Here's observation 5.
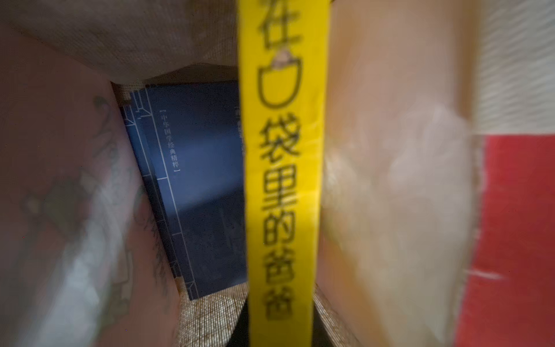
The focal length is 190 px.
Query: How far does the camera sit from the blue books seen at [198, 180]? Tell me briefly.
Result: Around 21.0 centimetres.
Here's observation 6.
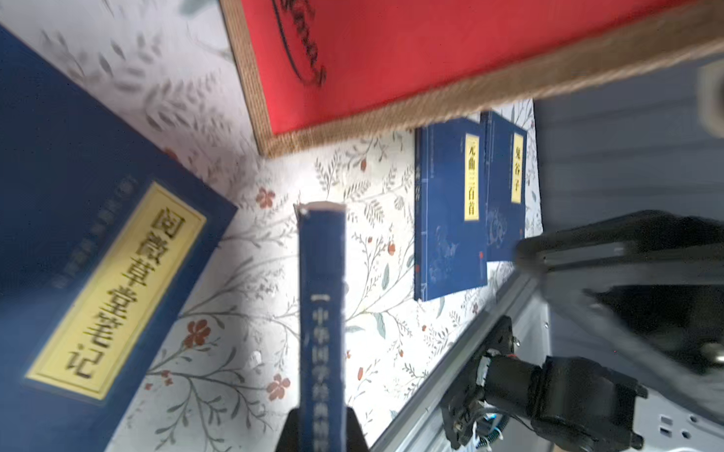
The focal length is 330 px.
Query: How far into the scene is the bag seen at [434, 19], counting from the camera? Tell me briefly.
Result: The bag seen at [434, 19] sits about 13.6 centimetres away.
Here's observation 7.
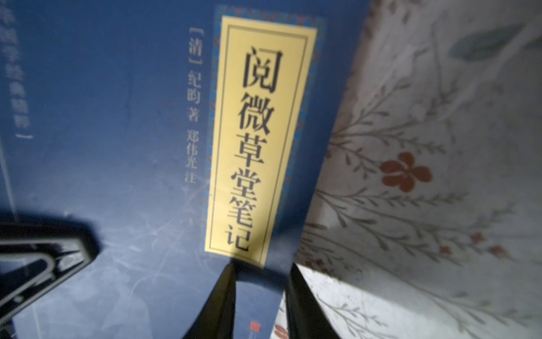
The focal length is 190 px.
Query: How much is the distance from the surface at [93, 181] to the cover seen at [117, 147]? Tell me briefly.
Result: About 2.3 centimetres apart.
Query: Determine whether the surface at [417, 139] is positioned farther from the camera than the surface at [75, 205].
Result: No
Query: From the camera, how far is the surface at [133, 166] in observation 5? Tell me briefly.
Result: I'd say 18.1 centimetres.
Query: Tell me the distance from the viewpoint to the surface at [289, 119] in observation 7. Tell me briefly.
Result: 6.3 centimetres from the camera.
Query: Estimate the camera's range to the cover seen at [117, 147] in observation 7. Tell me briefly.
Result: It's about 7.8 centimetres away.
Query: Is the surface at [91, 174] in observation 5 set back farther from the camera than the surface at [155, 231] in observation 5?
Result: No
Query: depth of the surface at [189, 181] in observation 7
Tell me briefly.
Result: The depth is 7.9 centimetres.
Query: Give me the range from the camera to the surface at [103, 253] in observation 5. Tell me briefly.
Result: The surface at [103, 253] in observation 5 sits about 12.6 centimetres away.
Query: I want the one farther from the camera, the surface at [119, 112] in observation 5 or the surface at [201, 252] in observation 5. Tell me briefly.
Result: The surface at [201, 252] in observation 5 is the more distant one.
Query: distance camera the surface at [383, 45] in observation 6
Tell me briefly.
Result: 15.1 centimetres or so.
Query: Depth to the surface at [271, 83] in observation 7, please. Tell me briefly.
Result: Roughly 6.0 centimetres from the viewpoint.
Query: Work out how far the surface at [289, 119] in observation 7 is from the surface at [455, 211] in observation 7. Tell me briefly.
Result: My estimate is 6.5 centimetres.
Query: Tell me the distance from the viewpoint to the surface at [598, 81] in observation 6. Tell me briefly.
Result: About 11.2 centimetres from the camera.
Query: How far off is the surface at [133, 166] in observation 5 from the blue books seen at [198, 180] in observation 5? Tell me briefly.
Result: Somewhere around 5.9 centimetres.
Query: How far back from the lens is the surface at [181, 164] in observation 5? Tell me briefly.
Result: Somewhere near 20.0 centimetres.
